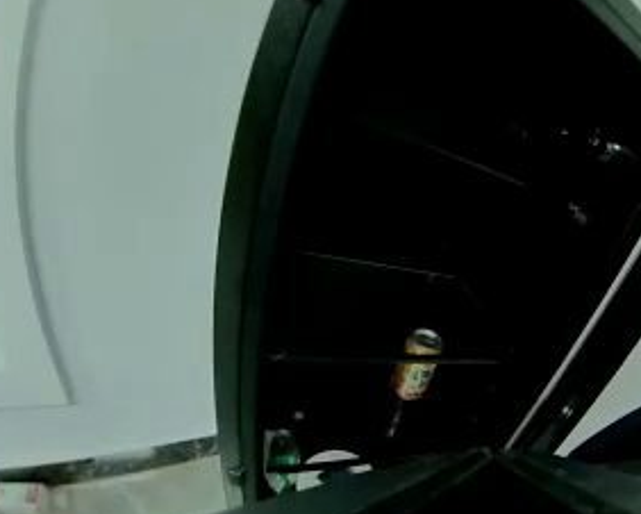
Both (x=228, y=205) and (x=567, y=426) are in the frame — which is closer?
(x=228, y=205)

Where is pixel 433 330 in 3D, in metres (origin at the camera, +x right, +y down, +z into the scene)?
(0.179, 0.124, 0.547)

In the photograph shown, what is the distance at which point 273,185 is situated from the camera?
0.209m

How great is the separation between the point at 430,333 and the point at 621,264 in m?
0.331

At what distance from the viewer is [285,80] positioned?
18.4 centimetres

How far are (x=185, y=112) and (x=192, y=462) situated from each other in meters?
0.779

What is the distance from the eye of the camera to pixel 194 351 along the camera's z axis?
672mm

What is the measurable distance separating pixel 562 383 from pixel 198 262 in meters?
0.557

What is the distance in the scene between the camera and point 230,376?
27.2 centimetres

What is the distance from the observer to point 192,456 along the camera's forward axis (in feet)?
2.721

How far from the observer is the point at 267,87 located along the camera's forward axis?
18.6 centimetres

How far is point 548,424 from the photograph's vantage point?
340 mm

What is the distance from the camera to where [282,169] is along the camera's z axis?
0.205 meters

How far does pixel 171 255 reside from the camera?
1.860 ft

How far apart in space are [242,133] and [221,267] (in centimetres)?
8.1

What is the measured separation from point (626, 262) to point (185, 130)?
55.9 centimetres

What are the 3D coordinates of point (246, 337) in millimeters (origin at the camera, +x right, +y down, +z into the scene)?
(-54, 55, 256)

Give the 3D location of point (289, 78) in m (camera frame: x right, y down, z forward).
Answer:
(-0.021, -0.092, 0.184)
